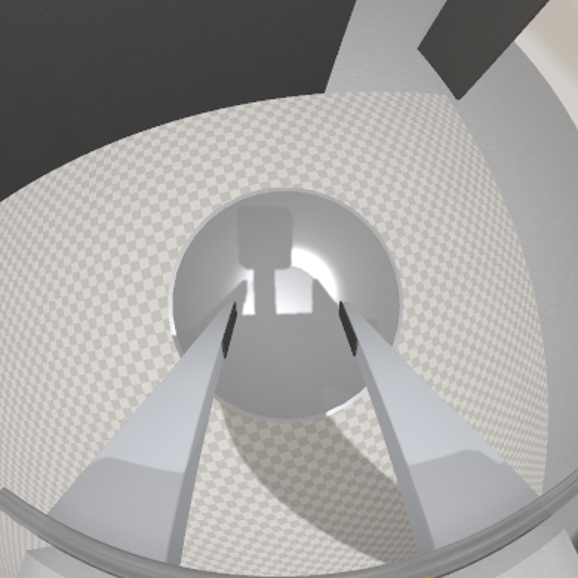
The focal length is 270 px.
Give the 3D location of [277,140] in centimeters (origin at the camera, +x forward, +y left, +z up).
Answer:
(22.5, 1.0, 13.6)

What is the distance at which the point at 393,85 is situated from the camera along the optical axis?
1.19 metres

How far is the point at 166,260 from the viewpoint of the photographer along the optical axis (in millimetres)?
201

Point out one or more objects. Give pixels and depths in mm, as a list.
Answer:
- bowl (285,300): 206 mm

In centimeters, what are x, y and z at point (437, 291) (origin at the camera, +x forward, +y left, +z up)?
(22.8, -13.8, -0.4)

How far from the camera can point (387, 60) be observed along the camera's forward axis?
121.9cm

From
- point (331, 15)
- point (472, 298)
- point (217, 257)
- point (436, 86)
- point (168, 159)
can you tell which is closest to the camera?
point (217, 257)

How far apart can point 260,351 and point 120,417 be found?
0.441ft

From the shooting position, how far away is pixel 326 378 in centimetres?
18.7

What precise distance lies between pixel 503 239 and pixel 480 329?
0.375ft

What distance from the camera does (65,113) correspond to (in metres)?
0.36

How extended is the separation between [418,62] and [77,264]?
2.14 metres

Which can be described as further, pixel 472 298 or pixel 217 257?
pixel 472 298

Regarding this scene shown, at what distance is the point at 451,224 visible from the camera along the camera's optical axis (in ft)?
0.78

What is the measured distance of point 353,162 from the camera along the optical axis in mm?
232

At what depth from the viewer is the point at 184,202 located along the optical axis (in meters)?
0.21

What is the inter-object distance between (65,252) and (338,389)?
25.5 cm

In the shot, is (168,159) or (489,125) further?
(489,125)
